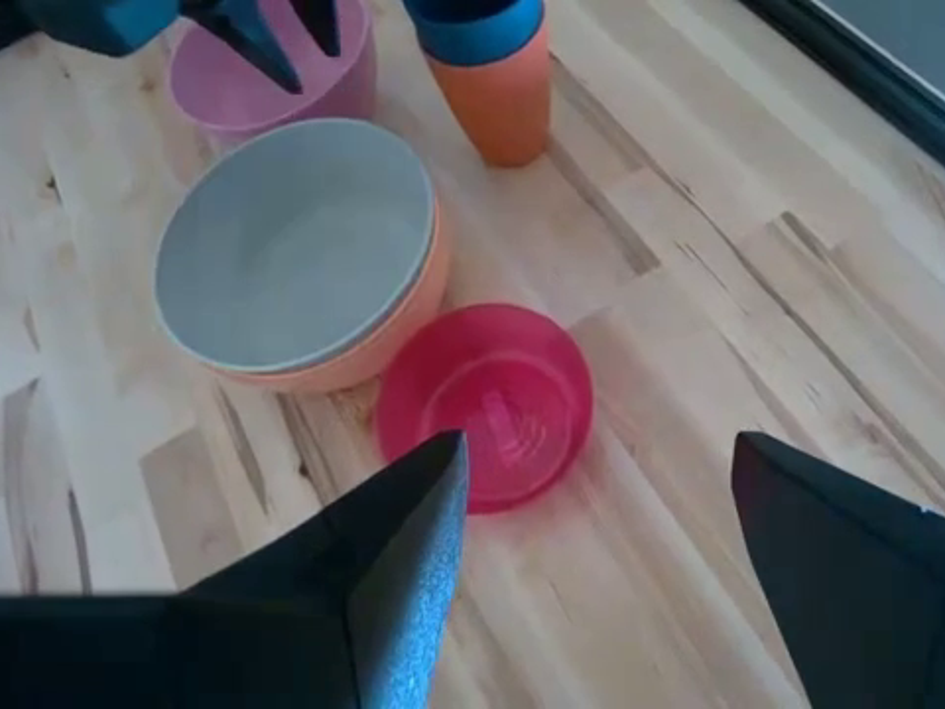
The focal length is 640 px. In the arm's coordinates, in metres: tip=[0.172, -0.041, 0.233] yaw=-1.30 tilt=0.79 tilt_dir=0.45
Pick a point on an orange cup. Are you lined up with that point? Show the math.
Orange cup: at (495, 91)
Going straight down, the gripper lands at: (651, 581)
Offset right in the picture ≈ -0.072 m
Offset up in the picture ≈ 0.270 m
Picture right, in the arm's axes = (cos(yaw), sin(yaw)) = (cos(-1.30), sin(-1.30)) = (0.267, -0.964)
Picture up, in the arm's axes = (-sin(yaw), cos(yaw)) = (0.964, 0.267)
Move = offset right · picture right + offset up · picture up = -0.072 · (0.267, -0.964) + 0.270 · (0.964, 0.267) = (0.241, 0.141) m
Target = tip + move = (0.172, -0.041) + (0.241, 0.141) = (0.413, 0.100) m
Length of the move = √(0.241² + 0.141²) = 0.279 m
Lined up (within 0.02 m)? 0.279 ≥ 0.02, so no
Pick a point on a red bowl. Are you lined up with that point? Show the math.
Red bowl: at (487, 377)
Going straight down, the gripper lands at: (651, 581)
Offset right in the picture ≈ -0.092 m
Offset up in the picture ≈ 0.119 m
Picture right, in the arm's axes = (cos(yaw), sin(yaw)) = (cos(-1.30), sin(-1.30)) = (0.267, -0.964)
Picture up, in the arm's axes = (-sin(yaw), cos(yaw)) = (0.964, 0.267)
Move = offset right · picture right + offset up · picture up = -0.092 · (0.267, -0.964) + 0.119 · (0.964, 0.267) = (0.090, 0.120) m
Target = tip + move = (0.172, -0.041) + (0.090, 0.120) = (0.262, 0.079) m
Length of the move = √(0.090² + 0.120²) = 0.150 m
Lined up (within 0.02 m)? 0.150 ≥ 0.02, so no
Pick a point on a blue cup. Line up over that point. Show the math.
Blue cup: at (473, 30)
Going straight down, the gripper lands at: (651, 581)
Offset right in the picture ≈ -0.073 m
Offset up in the picture ≈ 0.269 m
Picture right, in the arm's axes = (cos(yaw), sin(yaw)) = (cos(-1.30), sin(-1.30)) = (0.267, -0.964)
Picture up, in the arm's axes = (-sin(yaw), cos(yaw)) = (0.964, 0.267)
Move = offset right · picture right + offset up · picture up = -0.073 · (0.267, -0.964) + 0.269 · (0.964, 0.267) = (0.240, 0.142) m
Target = tip + move = (0.172, -0.041) + (0.240, 0.142) = (0.412, 0.101) m
Length of the move = √(0.240² + 0.142²) = 0.279 m
Lined up before the move (within 0.02 m)? 0.279 ≥ 0.02, so no
